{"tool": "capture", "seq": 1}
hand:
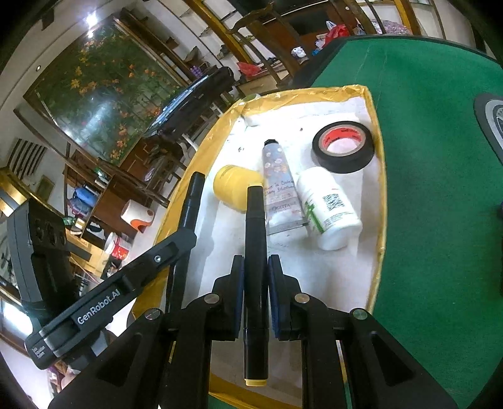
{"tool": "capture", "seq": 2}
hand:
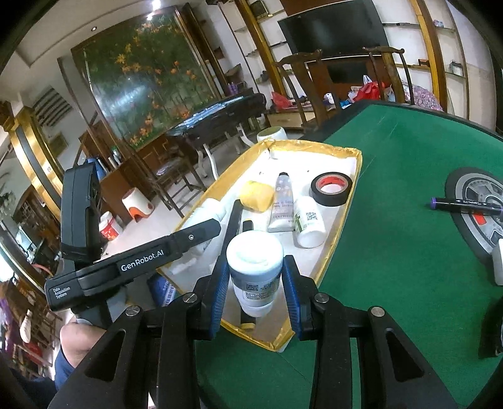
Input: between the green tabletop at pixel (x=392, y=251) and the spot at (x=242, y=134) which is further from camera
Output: the spot at (x=242, y=134)
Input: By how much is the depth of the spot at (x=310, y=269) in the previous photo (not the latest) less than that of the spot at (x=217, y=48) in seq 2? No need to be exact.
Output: 89 in
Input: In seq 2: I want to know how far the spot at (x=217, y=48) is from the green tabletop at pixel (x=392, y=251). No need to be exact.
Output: 145 in
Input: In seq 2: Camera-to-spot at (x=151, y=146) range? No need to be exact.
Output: 89 in
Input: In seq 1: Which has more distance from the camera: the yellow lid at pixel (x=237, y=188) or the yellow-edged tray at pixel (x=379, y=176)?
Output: the yellow lid
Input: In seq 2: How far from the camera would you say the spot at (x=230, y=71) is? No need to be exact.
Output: 102 in
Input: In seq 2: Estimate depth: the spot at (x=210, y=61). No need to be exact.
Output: 96 in
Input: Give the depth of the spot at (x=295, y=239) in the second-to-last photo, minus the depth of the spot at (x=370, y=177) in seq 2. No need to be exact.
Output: -4 in
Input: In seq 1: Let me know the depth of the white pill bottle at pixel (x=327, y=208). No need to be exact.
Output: 4 in
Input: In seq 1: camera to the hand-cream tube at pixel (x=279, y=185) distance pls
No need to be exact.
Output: 6 in
